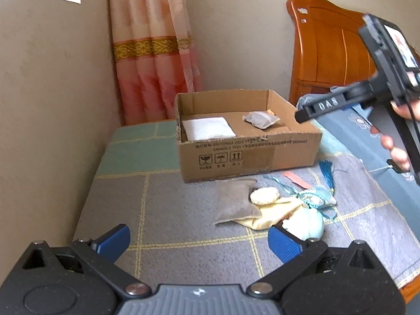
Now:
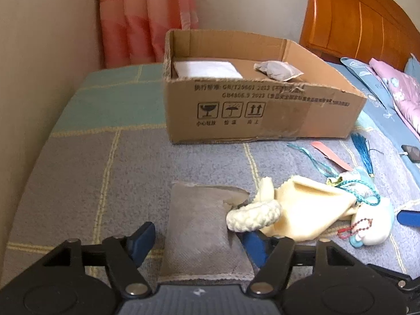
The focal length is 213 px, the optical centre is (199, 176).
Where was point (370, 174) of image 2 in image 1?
[330, 189]
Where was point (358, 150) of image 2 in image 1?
[322, 173]
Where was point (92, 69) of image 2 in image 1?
[115, 123]
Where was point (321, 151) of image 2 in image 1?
[289, 178]
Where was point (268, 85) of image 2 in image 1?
[242, 140]
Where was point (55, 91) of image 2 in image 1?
[93, 143]
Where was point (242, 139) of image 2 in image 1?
[231, 176]
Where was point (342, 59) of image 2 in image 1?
[332, 88]
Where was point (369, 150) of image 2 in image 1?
[333, 171]
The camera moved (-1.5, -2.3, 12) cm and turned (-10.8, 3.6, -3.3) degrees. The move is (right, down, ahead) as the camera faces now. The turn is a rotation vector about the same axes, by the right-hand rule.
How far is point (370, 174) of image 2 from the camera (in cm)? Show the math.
In image 1: (330, 189)
Lens distortion: too large to triangulate
Depth by eye ~ 21.1 cm
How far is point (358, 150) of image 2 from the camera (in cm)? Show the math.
In image 1: (322, 173)
Lens distortion: too large to triangulate
Depth by eye ~ 24.0 cm
